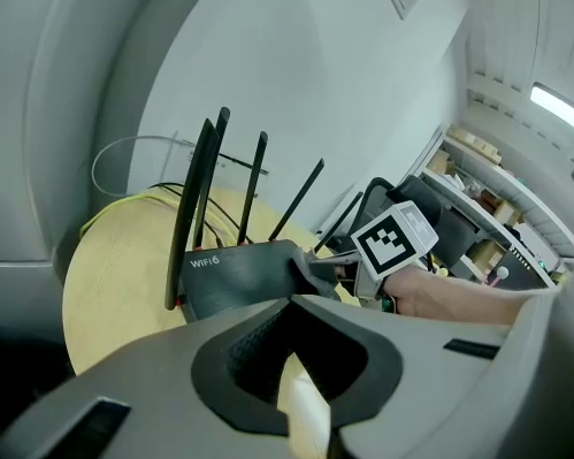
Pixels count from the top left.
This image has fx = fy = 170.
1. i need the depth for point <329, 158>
66.7 cm
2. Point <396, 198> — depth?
80.1 cm
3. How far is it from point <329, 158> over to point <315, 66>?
35.7 cm
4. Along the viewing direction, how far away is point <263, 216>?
50.5 cm
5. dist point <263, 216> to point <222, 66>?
41.6 cm
